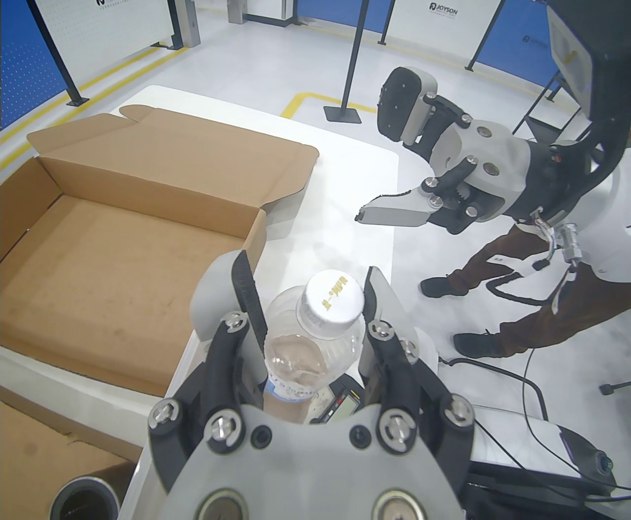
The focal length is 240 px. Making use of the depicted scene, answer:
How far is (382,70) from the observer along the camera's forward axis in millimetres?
2756

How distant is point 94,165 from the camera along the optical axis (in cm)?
28.0

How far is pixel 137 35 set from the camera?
6.681 ft

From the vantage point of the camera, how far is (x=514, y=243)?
32.69 inches

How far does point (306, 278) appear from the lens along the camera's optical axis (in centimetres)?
32.5

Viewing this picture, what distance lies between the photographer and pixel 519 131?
90.63 inches

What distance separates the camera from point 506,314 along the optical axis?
3.951ft

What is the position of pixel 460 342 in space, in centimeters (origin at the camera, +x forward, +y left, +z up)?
(105.8, -68.1, -32.6)

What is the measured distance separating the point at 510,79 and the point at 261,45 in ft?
12.339

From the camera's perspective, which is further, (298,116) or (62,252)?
(298,116)

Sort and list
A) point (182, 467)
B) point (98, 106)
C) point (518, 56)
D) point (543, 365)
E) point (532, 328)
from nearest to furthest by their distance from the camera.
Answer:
point (182, 467), point (532, 328), point (543, 365), point (98, 106), point (518, 56)

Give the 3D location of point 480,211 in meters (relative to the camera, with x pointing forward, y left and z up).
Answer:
(0.151, -0.111, 0.040)

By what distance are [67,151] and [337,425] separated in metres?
0.457

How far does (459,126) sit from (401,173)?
5.806ft

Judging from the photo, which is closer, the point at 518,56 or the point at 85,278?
the point at 85,278

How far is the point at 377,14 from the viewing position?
3.157 meters

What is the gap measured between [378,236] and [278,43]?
3.727m

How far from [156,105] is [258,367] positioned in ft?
2.064

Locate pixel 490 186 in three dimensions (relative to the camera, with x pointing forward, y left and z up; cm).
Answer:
(15.0, -11.8, 5.6)

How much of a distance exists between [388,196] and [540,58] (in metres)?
5.294

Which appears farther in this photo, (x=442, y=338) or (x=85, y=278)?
(x=442, y=338)

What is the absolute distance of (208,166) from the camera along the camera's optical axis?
1.110 feet

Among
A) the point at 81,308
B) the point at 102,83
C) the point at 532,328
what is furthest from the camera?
the point at 102,83
